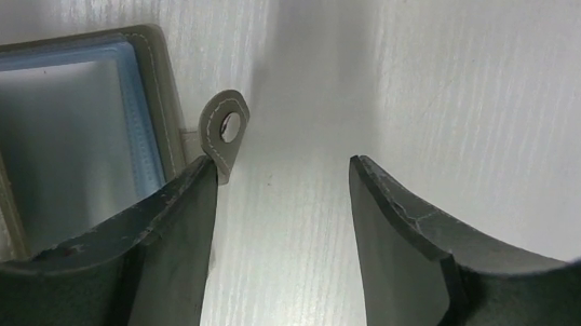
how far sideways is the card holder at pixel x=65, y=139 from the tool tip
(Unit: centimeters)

left by 6.1cm

